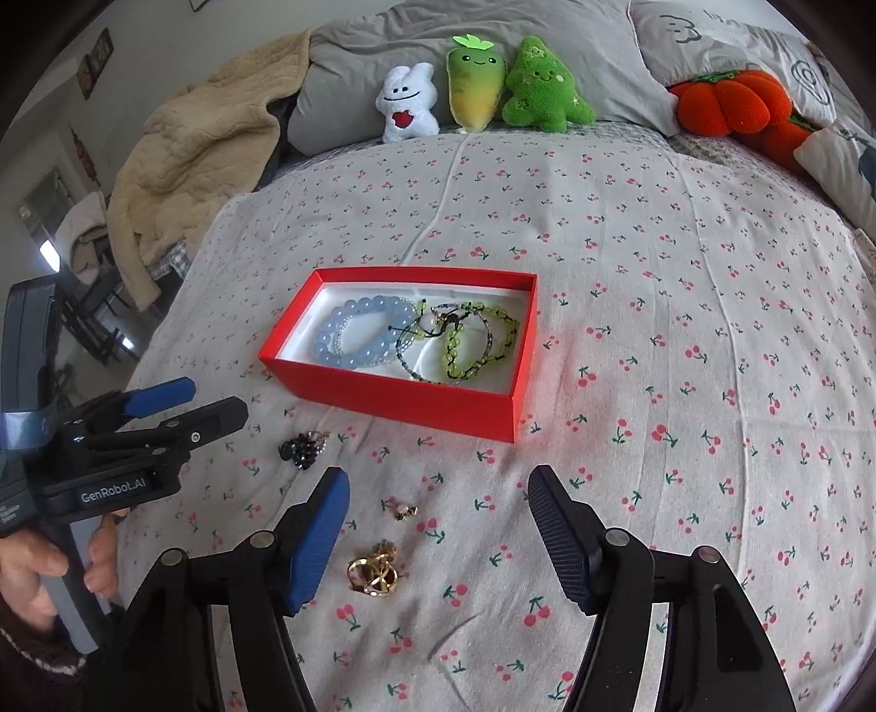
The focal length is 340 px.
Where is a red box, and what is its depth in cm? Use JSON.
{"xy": [466, 411], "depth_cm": 18.1}
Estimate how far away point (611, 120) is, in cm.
46.2
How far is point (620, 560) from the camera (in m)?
0.06
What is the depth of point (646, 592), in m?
0.05
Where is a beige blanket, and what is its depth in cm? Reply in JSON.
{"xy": [205, 149], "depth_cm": 58.0}
